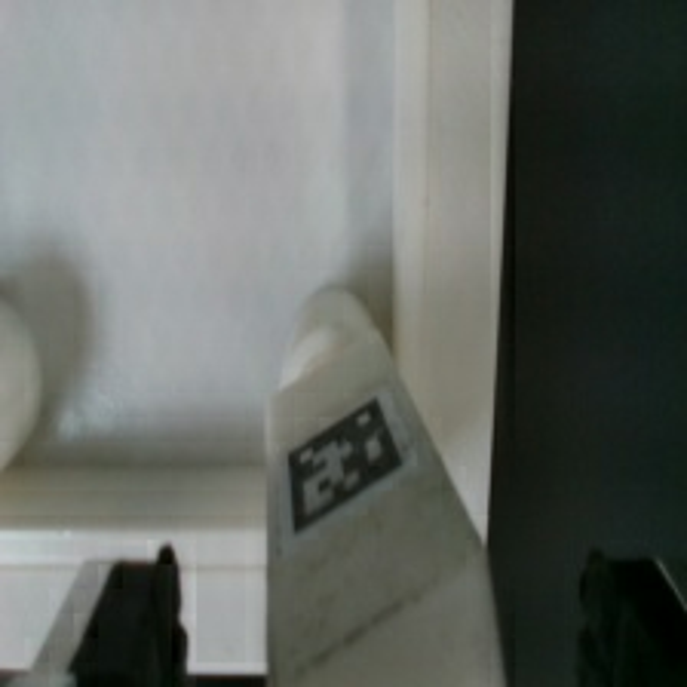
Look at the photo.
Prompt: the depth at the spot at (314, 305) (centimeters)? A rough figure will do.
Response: roughly 15 cm

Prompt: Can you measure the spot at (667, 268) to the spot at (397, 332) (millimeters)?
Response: roughly 93 mm

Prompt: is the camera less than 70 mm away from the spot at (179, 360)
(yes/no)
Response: no

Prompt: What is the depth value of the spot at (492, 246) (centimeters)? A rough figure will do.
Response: roughly 13 cm

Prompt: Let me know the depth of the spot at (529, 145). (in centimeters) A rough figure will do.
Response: roughly 15 cm

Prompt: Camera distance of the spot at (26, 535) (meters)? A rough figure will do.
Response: roughly 0.14 m

